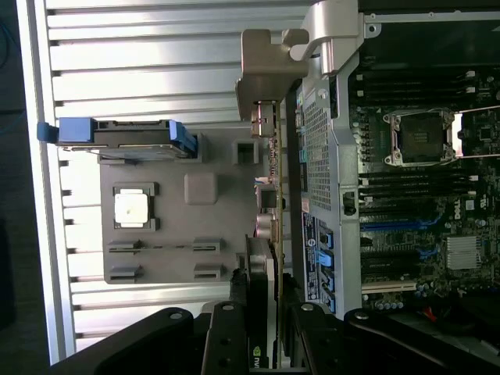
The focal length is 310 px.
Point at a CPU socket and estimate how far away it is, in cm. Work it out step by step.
Position in the image: (420, 133)
Endpoints: (391, 139), (451, 136)
Apparent size = sqrt((451 - 391)**2 + (139 - 136)**2) = 60 px
Real size ~ 8.0 cm
Depth = focal length * real size / apparent size = 310 * 8.0 / 60 = 41.3 cm
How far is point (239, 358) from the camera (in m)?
0.076
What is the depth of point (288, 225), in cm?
42.7
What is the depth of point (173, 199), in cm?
41.4
